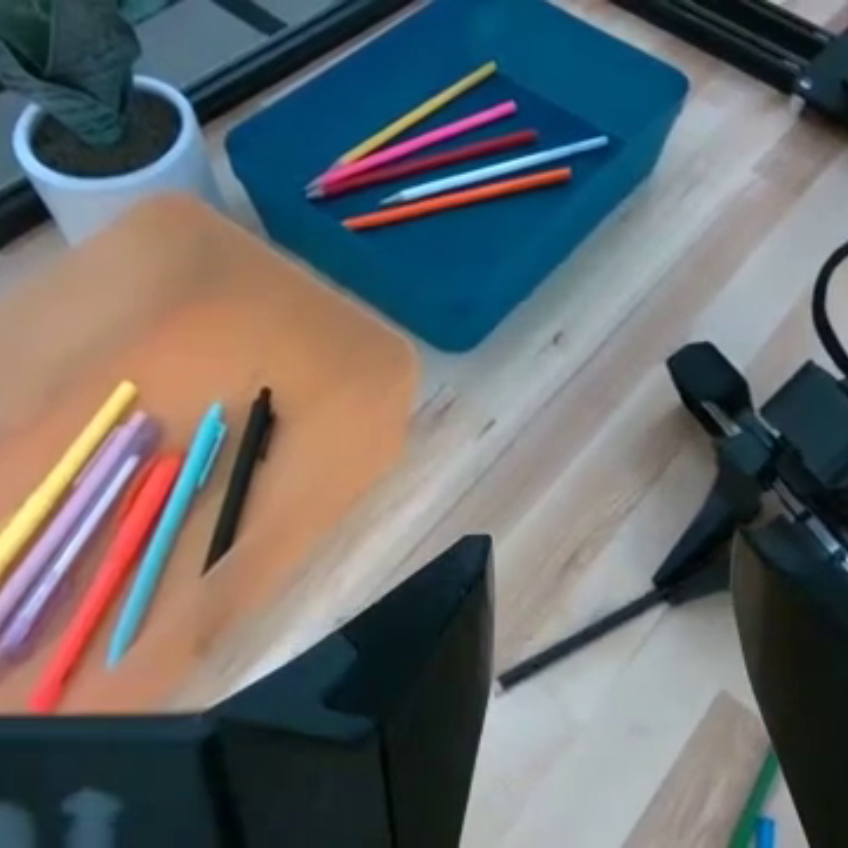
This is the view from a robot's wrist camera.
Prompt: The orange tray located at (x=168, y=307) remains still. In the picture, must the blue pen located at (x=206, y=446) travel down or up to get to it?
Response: up

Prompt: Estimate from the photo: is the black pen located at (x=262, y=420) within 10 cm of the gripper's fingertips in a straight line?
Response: Nope.

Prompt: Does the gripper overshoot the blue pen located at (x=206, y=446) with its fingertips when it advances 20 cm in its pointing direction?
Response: Nope.

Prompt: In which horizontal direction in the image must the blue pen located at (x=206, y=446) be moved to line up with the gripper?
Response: right

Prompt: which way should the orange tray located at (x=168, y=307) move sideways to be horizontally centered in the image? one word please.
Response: right

